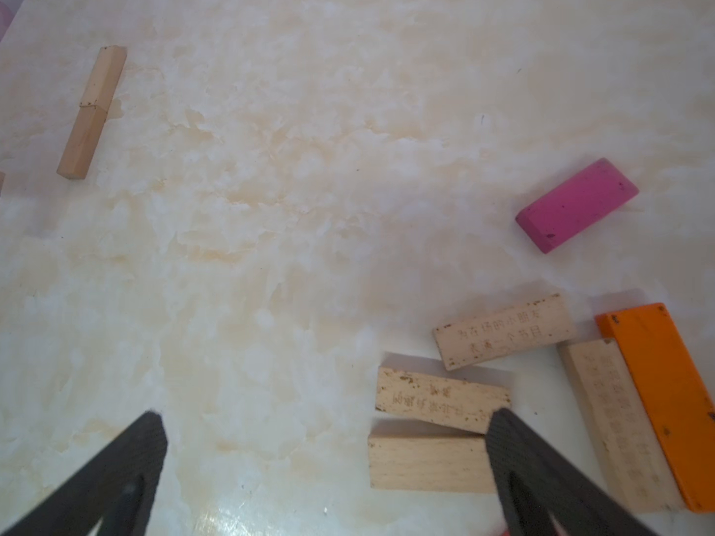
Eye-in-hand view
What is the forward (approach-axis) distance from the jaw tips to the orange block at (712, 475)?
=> approx. 1.3 inches
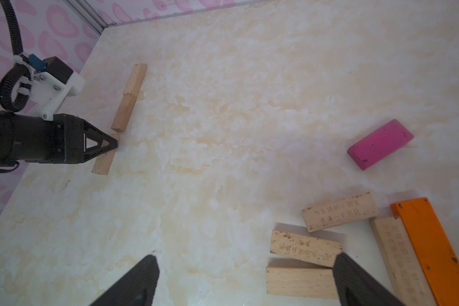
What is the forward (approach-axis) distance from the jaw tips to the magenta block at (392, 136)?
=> approx. 5.4 inches
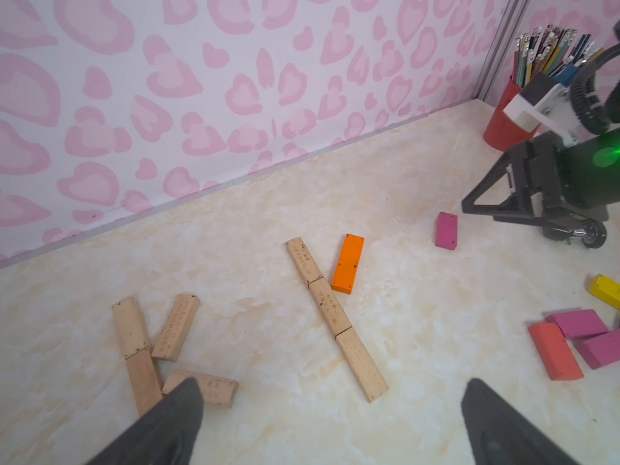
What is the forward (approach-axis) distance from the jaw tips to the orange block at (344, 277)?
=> approx. 9.8 inches
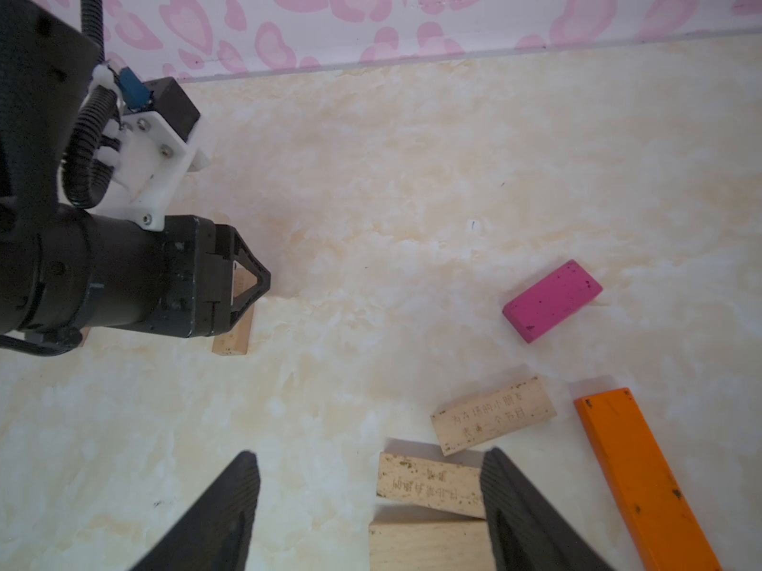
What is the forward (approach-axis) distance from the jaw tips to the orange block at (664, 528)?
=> approx. 1.4 inches
